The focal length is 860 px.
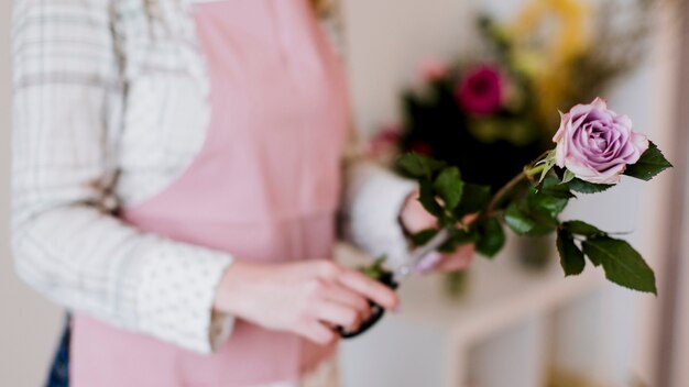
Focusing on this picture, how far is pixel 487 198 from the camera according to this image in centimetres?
79

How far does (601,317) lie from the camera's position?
2.38m

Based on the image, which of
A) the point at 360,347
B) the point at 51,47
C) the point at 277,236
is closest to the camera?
the point at 51,47

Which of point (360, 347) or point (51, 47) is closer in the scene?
point (51, 47)

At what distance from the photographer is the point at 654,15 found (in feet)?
6.88

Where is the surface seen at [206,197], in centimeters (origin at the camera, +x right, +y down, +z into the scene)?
(-14, 0, 90)

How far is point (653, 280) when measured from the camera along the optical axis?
2.19 ft

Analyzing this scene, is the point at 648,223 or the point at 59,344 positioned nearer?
the point at 59,344

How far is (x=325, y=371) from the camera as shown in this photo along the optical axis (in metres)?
1.04

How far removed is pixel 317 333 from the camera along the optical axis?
81 cm

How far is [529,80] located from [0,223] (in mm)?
1276

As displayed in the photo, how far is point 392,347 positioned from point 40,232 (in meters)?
1.02

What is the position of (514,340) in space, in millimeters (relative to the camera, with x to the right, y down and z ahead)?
(398, 344, 2016)

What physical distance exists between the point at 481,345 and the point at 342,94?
119 centimetres

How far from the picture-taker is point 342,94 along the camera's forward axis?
1.06 m

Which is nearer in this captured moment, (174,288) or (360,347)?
(174,288)

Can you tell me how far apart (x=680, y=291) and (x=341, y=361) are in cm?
135

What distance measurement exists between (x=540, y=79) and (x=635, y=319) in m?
0.84

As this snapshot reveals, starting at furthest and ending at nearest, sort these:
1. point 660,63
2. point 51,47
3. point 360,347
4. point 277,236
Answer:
point 660,63 → point 360,347 → point 277,236 → point 51,47

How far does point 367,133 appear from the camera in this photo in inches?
76.0

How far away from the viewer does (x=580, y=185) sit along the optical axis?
0.59 meters

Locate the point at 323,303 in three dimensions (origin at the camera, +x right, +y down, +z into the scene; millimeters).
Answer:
(-20, 102, 798)

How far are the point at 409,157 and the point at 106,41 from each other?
1.02 ft
